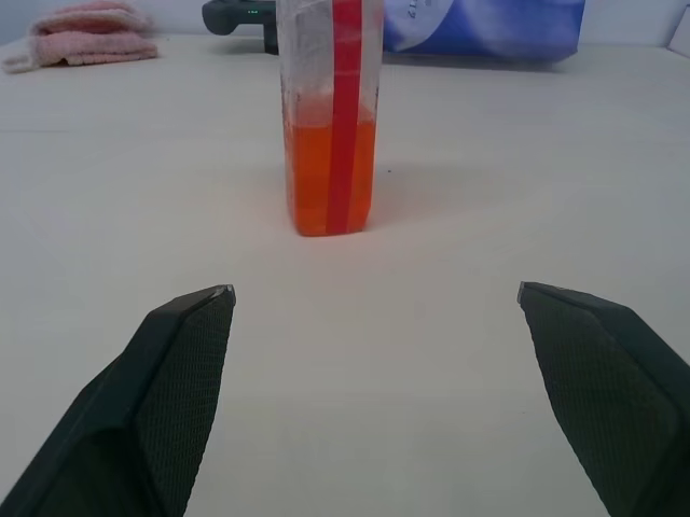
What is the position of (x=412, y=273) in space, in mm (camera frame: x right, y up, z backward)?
(33, -7, -209)

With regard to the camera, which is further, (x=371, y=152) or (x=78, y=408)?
(x=371, y=152)

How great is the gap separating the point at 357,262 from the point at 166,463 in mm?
155

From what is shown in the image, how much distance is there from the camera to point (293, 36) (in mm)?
175

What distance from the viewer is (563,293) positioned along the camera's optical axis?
88mm

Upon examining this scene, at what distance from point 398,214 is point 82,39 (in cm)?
46.9

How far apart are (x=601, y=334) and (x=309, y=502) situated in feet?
0.289

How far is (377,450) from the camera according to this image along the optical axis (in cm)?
13.3

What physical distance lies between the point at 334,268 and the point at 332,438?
9.2cm

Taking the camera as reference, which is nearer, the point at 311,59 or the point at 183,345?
the point at 183,345

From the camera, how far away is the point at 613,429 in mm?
68

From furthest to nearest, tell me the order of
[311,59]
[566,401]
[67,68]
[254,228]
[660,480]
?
[67,68]
[254,228]
[311,59]
[566,401]
[660,480]

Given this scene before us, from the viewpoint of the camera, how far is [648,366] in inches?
2.48

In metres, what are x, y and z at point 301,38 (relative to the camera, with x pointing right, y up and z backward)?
(-0.018, 0.091, -0.174)

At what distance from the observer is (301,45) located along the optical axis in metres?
0.176

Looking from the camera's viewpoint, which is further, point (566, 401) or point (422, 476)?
point (422, 476)

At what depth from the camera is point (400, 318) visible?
0.600ft

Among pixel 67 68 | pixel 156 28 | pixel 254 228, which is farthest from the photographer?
pixel 156 28

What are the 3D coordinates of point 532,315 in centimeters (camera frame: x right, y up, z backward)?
(4.2, -1.3, -9.6)

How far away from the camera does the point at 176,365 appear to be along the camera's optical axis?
0.230 feet

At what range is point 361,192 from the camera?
8.70 inches
